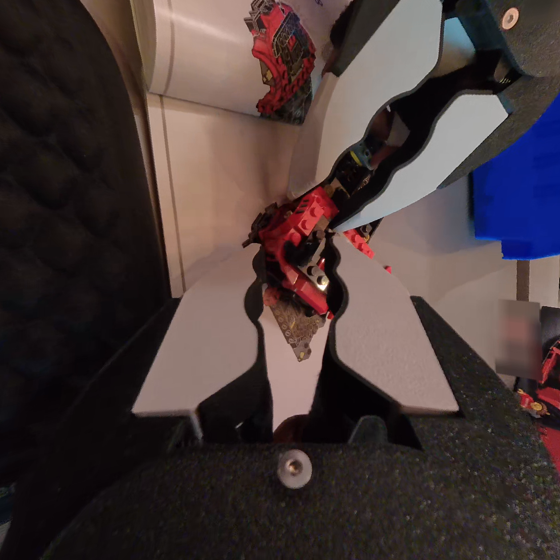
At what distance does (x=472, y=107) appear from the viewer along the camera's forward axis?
0.377ft

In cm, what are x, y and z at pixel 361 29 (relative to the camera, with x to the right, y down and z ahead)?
(2.9, -8.9, 9.7)

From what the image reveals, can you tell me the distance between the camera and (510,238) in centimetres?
24.7

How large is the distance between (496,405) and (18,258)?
135 millimetres

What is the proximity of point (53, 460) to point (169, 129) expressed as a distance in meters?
0.120

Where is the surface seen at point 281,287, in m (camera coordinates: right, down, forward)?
(0.001, 0.003, 0.161)

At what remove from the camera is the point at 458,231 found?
0.894 ft

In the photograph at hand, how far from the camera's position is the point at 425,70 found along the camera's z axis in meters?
0.106

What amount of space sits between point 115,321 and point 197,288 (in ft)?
0.119

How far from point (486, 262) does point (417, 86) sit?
273 millimetres

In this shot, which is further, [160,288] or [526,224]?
[526,224]

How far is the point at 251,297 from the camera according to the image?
9.8 centimetres

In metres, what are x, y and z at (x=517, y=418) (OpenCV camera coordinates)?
(0.050, 0.029, 0.059)

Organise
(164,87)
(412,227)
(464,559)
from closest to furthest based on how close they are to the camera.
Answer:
(464,559) < (164,87) < (412,227)

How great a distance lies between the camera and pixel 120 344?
0.113 metres

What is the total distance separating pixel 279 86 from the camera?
0.136 meters

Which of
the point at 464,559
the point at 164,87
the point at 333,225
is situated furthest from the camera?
the point at 333,225

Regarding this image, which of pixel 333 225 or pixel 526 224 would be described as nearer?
pixel 333 225

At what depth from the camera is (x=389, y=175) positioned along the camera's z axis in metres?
0.131

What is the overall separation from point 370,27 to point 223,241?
104 millimetres

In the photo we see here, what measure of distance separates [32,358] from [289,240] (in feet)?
0.329

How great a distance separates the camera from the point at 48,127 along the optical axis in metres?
0.095

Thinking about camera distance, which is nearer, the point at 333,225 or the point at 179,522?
the point at 179,522
